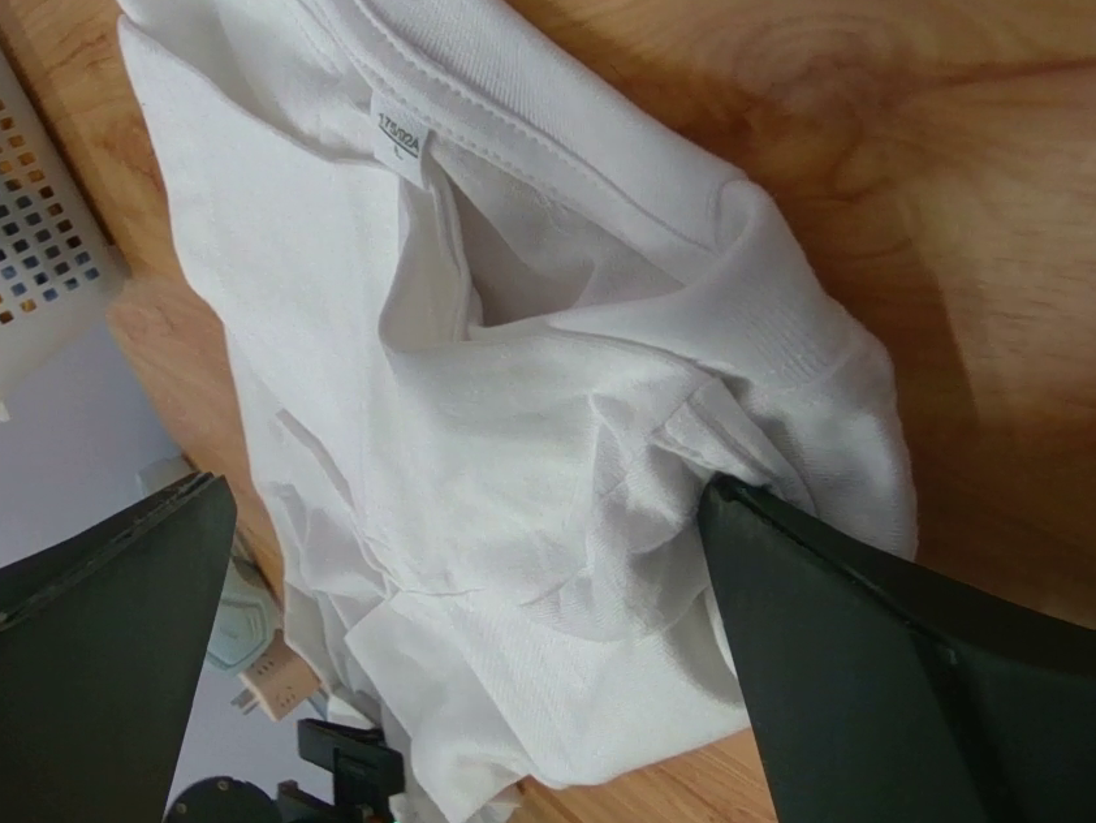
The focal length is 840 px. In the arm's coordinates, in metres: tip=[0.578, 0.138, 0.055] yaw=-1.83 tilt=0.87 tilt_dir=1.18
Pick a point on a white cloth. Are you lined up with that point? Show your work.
White cloth: at (540, 335)
Going straight down, the gripper lands at: (503, 447)
Gap right in the picture ≈ 0.003 m
Gap up in the picture ≈ 0.028 m
Picture right, in the arm's axes = (cos(yaw), sin(yaw)) = (cos(-1.83), sin(-1.83)) = (-0.256, -0.967)
Picture up, in the arm's axes = (-sin(yaw), cos(yaw)) = (0.967, -0.256)
Move = gap right × picture right + gap up × picture up = 0.003 × (-0.256, -0.967) + 0.028 × (0.967, -0.256) = (0.026, -0.010) m
Goal = tip + move = (0.578, 0.138) + (0.026, -0.010) = (0.604, 0.128) m
Length of the move = √(0.026² + (-0.010)²) = 0.028 m
Lined up (within 0.02 m)? 0.028 ≥ 0.02, so no
